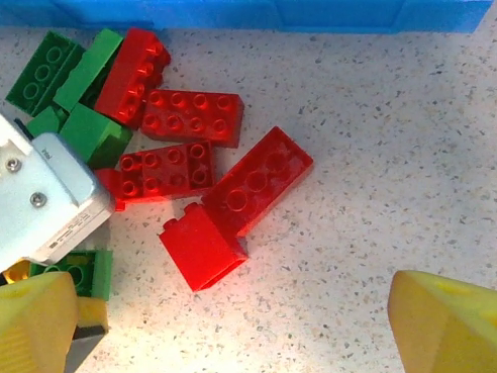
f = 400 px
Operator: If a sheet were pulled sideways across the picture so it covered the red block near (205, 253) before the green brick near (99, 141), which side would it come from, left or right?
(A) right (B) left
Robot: (A)
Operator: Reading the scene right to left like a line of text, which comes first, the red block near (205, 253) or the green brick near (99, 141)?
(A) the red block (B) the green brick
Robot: (A)
